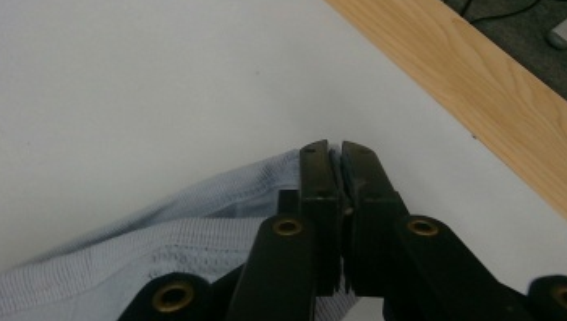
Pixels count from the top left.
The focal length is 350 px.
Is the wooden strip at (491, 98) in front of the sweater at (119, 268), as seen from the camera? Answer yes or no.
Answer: no
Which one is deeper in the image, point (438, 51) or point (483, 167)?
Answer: point (438, 51)
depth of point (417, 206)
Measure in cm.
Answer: 21 cm
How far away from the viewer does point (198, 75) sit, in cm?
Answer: 25 cm
